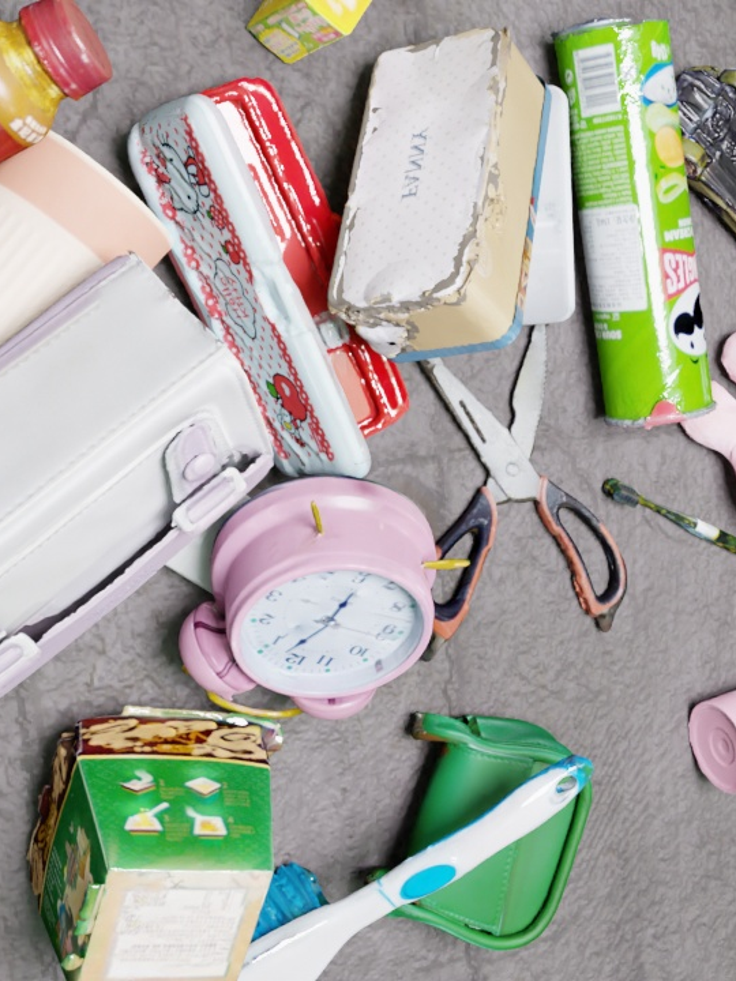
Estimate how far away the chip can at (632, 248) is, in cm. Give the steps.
Edge pixels: (609, 20), (663, 424)
Actual size across the line of sight ~ 24.6 cm
Size in pixels = sqrt((663 - 609)**2 + (424 - 20)**2) = 408 px
Focal length ~ 1250 px
Distance = focal length * actual size / size in pixels = 1250 * 24.6 / 408 = 75.4 cm
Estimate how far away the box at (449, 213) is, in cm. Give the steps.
Edge pixels: (456, 33), (422, 359)
Actual size across the line of sight ~ 17.1 cm
Size in pixels = sqrt((456 - 422)**2 + (359 - 33)**2) = 328 px
Distance = focal length * actual size / size in pixels = 1250 * 17.1 / 328 = 65.2 cm
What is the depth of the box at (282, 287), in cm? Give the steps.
Edge pixels: (177, 98), (365, 476)
Actual size across the line of sight ~ 21.6 cm
Size in pixels = sqrt((365 - 177)**2 + (476 - 98)**2) = 422 px
Distance = focal length * actual size / size in pixels = 1250 * 21.6 / 422 = 64.0 cm
